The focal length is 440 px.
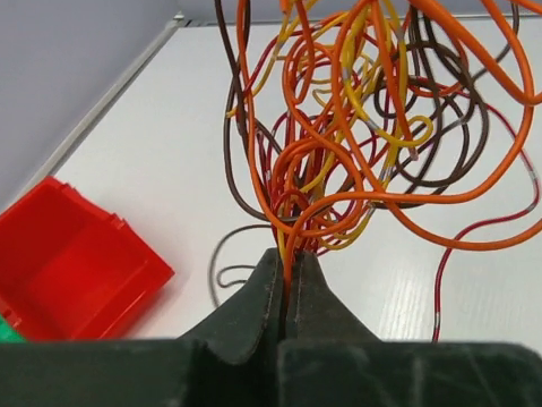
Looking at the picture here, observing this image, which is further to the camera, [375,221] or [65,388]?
[375,221]

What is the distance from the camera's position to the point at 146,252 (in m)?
0.420

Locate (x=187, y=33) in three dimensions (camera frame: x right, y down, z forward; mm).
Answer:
(-145, -297, 792)

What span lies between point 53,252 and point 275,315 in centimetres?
49.1

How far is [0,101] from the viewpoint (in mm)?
602

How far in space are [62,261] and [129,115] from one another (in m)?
0.256

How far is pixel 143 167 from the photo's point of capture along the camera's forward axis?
0.587 m

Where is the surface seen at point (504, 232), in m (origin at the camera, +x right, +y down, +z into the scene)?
(0.210, 0.026, 0.380)

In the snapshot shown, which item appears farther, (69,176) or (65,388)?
(69,176)

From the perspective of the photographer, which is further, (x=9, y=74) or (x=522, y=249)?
(x=9, y=74)

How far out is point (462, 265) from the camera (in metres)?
0.374

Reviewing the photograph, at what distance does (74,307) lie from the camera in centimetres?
46.5

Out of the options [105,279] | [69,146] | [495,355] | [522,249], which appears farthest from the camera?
[69,146]

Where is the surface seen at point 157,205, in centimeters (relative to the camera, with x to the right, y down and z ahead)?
(-13.2, 0.3, 53.4)

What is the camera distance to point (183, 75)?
70.5 cm

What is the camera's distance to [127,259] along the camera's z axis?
18.28 inches

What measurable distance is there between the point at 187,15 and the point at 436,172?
0.632 meters

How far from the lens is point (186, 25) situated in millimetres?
848

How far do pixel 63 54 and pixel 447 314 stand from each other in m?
0.630

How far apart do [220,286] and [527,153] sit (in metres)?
0.336

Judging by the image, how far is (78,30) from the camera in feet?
2.256

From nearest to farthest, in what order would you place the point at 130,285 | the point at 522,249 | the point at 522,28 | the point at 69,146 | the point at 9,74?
the point at 522,249
the point at 130,285
the point at 522,28
the point at 9,74
the point at 69,146

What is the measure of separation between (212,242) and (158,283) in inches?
2.96
